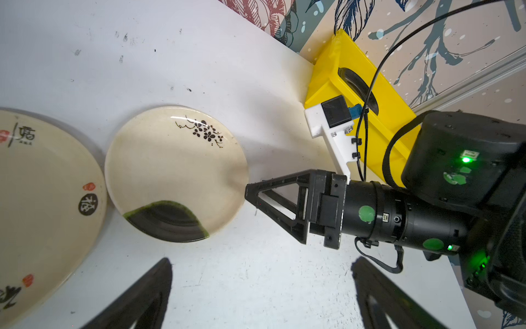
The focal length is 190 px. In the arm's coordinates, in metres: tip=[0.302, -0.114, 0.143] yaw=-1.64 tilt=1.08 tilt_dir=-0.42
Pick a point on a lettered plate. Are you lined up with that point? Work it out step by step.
Lettered plate: at (42, 199)
Where the gripper would land if lowered vertically: (190, 270)
Offset right in the image: about -0.129 m
Offset up in the image: about 0.048 m
Image right, in the arm's axes = (cos(yaw), sin(yaw)) = (cos(-1.64), sin(-1.64)) = (-0.069, -0.998)
Image up, in the arm's axes = (-sin(yaw), cos(yaw)) = (0.998, -0.069)
Move = offset right * image right + offset up * image up = -0.129 * (-0.069, -0.998) + 0.048 * (0.998, -0.069) = (0.057, 0.125) m
Target = tip + move = (0.302, -0.114) + (0.057, 0.125) = (0.359, 0.011) m
Length of the move = sqrt(0.057^2 + 0.125^2) = 0.137 m
Lined up (within 0.02 m)? 0.137 >= 0.02, so no
